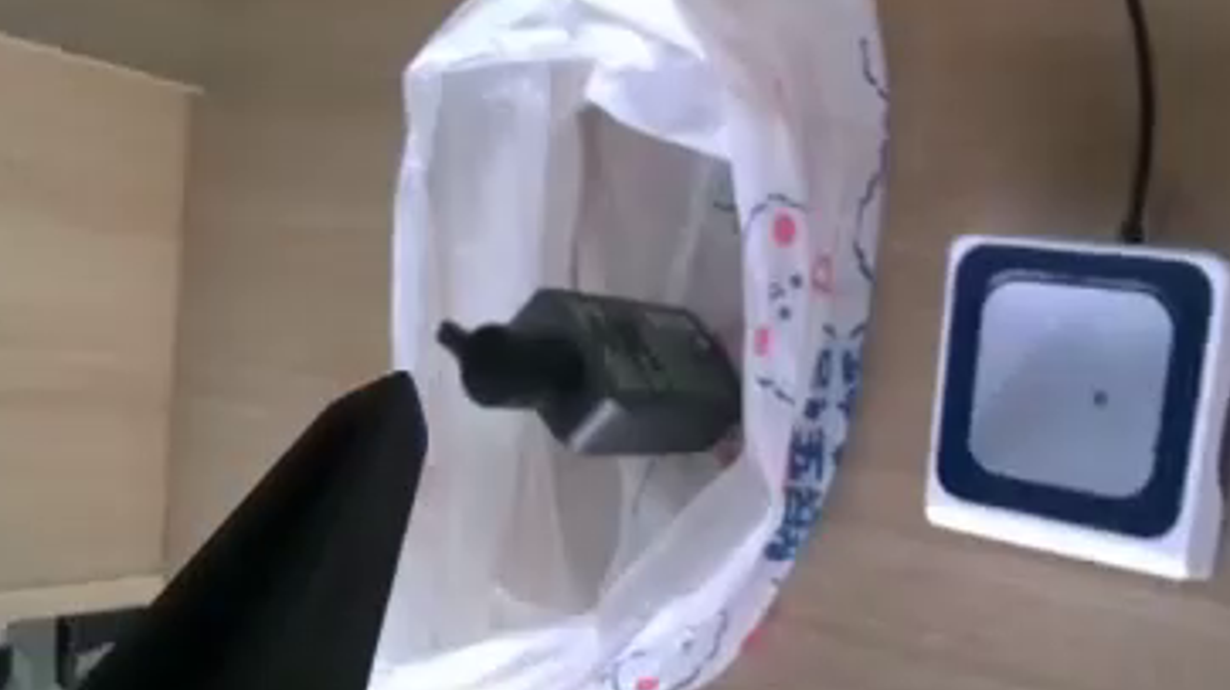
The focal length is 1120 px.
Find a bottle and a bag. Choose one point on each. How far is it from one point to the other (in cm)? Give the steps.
Bottle: pixel (606, 361), depth ≈ 43.3 cm
Bag: pixel (643, 86), depth ≈ 40.8 cm
Gap across the image ≈ 10.0 cm
Depth gap = 43.3 − 40.8 = 2.5 cm
Distance = √(gap across the image² + depth gap²) = √(10.0² + 2.5²) = 10.3 cm
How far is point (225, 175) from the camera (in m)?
0.689
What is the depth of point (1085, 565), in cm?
40.9
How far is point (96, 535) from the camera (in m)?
0.709
